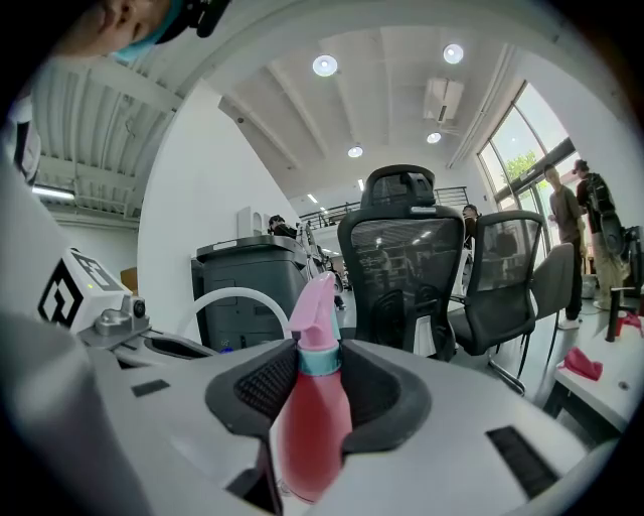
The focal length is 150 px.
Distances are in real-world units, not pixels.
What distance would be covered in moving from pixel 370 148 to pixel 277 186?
3811 millimetres

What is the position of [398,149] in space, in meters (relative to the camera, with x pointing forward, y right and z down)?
(4.326, 2.672, -3.959)

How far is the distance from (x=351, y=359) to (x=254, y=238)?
58.5 cm

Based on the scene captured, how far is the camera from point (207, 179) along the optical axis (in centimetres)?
144.8

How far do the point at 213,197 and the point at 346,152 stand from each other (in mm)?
4708

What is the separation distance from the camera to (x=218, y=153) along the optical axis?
1.614m

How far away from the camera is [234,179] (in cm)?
186.8

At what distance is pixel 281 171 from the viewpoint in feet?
16.631

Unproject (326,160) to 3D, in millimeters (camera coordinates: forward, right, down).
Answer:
(4829, 122, -3599)

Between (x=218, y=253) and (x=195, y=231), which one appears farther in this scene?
(x=195, y=231)

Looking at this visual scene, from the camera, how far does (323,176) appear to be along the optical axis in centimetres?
508.8

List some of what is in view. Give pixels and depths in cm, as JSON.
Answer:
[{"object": "teal collar", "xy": [320, 360], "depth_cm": 9.3}]

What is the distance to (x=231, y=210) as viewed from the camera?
5.855 feet

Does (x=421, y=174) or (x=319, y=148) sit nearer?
(x=421, y=174)

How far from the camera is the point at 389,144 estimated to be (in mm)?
4204

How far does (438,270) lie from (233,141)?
309.0 centimetres

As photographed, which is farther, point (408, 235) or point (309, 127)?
point (309, 127)

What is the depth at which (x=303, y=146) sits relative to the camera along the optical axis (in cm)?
429.0
